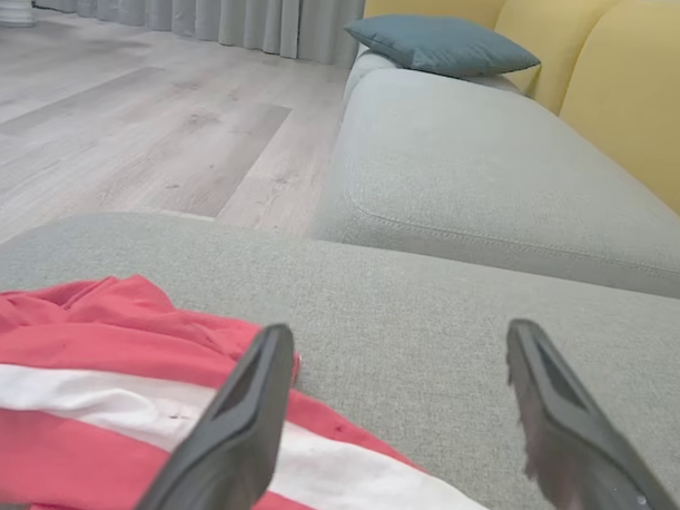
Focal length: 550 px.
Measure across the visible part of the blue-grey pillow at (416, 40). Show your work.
Actual span ≈ 65.0 cm
Endpoints: (346, 29), (539, 61)
Apparent span = √((539 - 346)² + (61 - 29)²) = 196 px
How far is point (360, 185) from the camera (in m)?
0.708
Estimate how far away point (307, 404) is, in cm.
23.7
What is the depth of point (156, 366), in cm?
21.8
